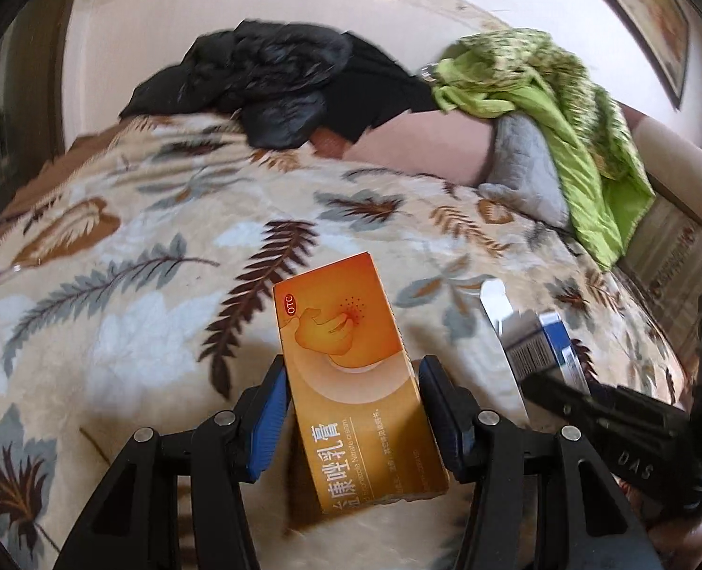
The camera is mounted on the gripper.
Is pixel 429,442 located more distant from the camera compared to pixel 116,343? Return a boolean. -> false
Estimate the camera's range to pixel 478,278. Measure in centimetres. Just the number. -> 34.4
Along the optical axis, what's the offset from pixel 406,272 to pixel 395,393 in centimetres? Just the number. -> -21.9
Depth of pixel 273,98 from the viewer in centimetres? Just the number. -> 47.1
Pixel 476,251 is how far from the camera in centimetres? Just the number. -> 38.8
